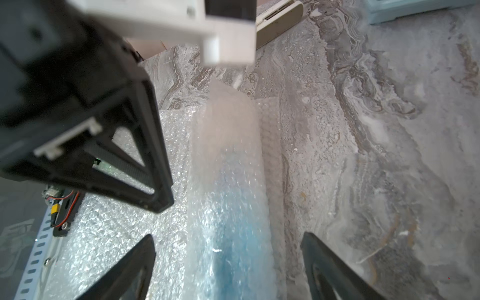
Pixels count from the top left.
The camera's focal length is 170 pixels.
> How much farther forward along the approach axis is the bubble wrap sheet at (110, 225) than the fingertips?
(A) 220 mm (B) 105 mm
B
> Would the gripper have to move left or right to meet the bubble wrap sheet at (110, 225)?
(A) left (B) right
A
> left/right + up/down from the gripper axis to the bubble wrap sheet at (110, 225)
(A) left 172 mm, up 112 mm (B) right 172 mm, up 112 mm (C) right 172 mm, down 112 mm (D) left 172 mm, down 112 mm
D
